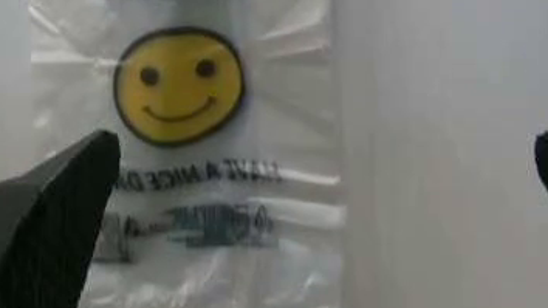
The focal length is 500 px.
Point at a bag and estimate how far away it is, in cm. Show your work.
Position in the image: (189, 124)
Edges: (36, 102), (332, 86)
Size in the image = √((332 − 36)² + (102 − 86)²) = 296 px
True size ≈ 29.3 cm
Depth = focal length × true size ÷ size in the image = 500 × 29.3 ÷ 296 = 49.5 cm
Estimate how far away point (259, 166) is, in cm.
49.9
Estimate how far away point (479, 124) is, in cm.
48.4
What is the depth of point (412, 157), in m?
0.498
